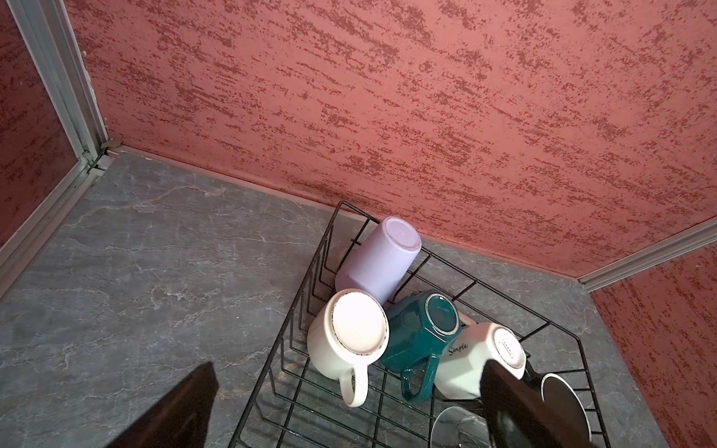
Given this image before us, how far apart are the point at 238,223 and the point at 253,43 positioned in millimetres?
243

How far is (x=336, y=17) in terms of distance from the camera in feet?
1.023

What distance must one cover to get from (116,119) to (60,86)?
0.074m

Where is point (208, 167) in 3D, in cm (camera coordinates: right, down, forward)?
(-27.5, -9.7, 47.7)

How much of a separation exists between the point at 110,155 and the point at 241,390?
0.399 m

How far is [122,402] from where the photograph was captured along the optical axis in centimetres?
26.7

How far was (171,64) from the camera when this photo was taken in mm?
349

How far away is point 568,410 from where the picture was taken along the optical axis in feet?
1.166

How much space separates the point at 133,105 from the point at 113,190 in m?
0.124

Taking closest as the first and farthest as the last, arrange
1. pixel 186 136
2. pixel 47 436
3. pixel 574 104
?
pixel 47 436 < pixel 574 104 < pixel 186 136

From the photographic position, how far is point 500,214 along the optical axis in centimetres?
58.6

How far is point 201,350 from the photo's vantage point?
0.320m

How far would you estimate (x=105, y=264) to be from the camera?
1.064ft

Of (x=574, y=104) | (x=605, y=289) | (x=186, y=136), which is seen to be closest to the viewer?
(x=574, y=104)

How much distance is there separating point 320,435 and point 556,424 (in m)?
0.337

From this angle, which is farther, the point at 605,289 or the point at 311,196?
the point at 605,289

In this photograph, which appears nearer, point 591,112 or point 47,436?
point 47,436

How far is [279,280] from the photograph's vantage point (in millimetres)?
410

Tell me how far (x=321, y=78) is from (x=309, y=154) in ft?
0.417

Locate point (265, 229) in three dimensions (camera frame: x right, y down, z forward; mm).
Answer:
(-159, 9, 446)

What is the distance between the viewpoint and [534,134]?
435 mm

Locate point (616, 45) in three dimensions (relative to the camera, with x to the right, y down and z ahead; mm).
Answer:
(314, -203, 339)

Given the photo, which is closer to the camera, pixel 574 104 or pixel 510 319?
pixel 574 104
